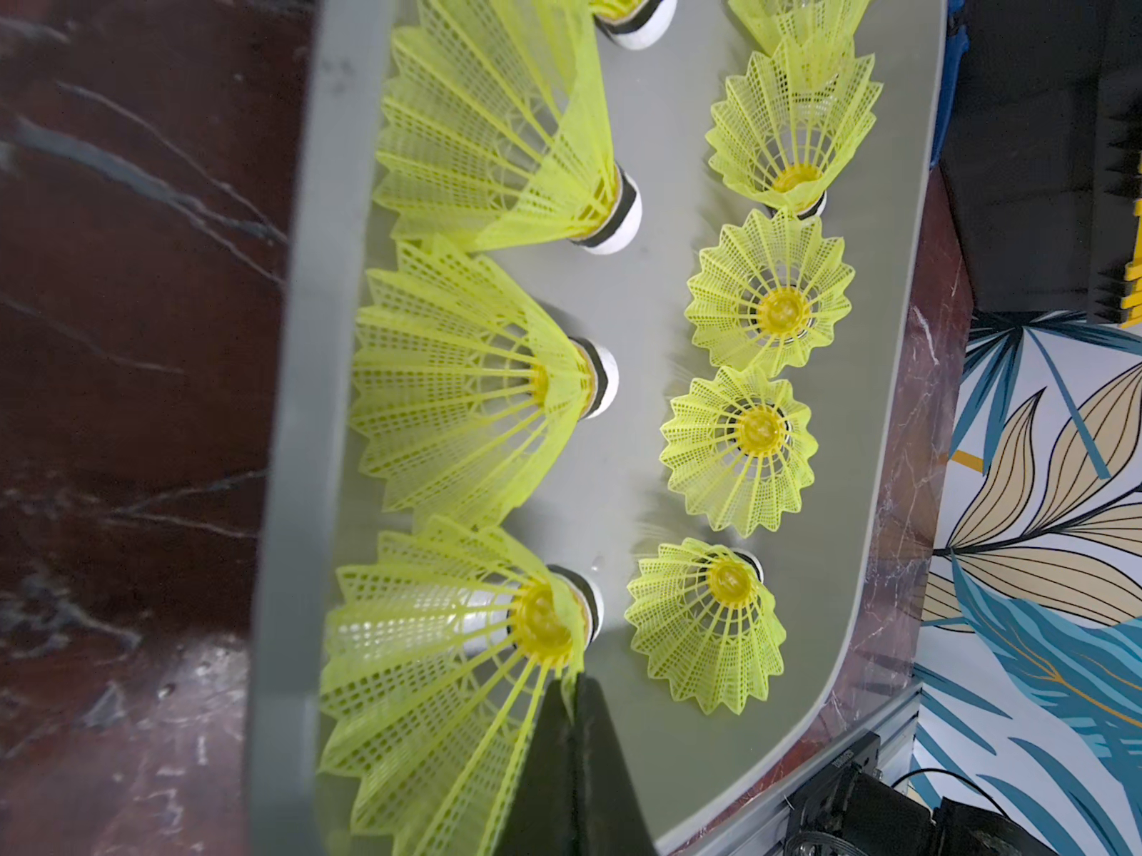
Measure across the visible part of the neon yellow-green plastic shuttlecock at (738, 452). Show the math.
Real size: about 6.2 cm
Endpoints: (736, 528), (741, 373)
Size in the image = sqrt((741 - 736)^2 + (528 - 373)^2) = 155 px
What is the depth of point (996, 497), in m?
0.63
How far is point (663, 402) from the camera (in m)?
0.21
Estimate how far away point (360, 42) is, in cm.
6.5
